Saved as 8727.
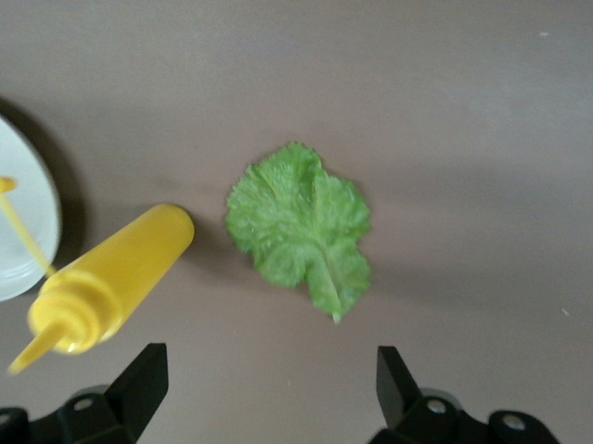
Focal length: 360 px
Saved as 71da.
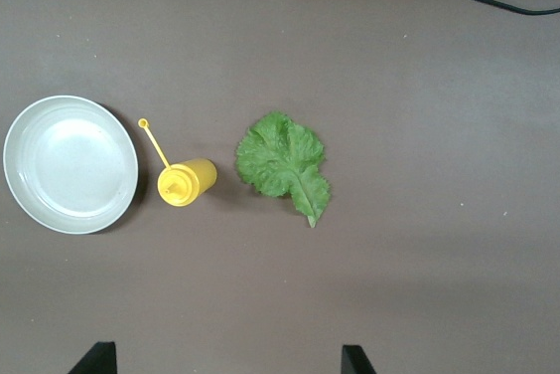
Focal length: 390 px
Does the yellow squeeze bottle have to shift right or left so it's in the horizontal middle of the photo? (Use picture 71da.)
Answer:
right
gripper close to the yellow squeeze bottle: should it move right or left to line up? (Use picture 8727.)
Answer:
left
